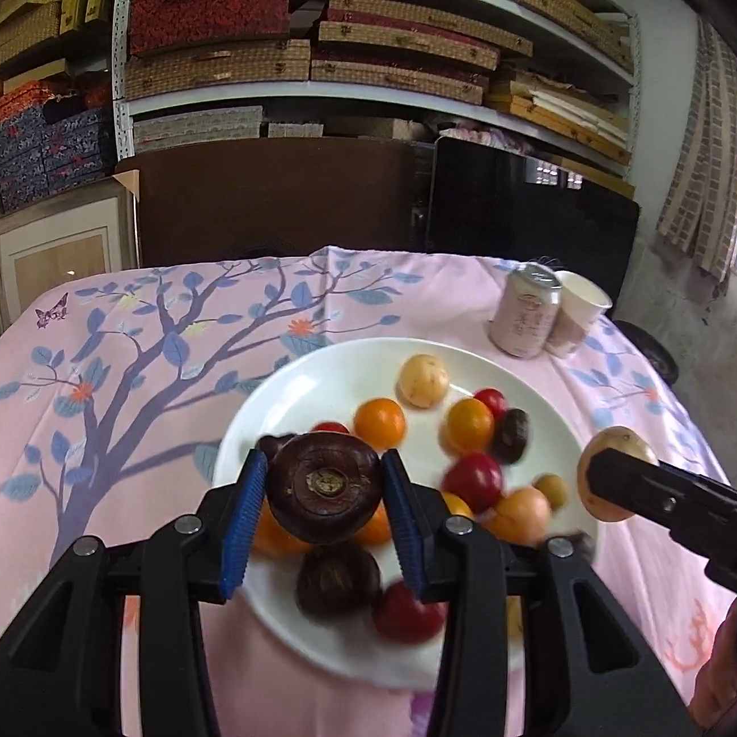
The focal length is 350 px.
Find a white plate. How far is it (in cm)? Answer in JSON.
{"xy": [325, 385], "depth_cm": 26.7}
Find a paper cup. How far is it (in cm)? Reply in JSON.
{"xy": [583, 300], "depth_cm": 28.1}
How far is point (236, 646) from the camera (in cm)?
14.1
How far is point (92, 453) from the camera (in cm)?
22.5
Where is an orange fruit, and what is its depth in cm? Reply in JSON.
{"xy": [378, 420], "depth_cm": 22.3}
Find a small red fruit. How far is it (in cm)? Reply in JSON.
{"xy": [489, 397], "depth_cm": 24.6}
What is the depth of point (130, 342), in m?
0.319
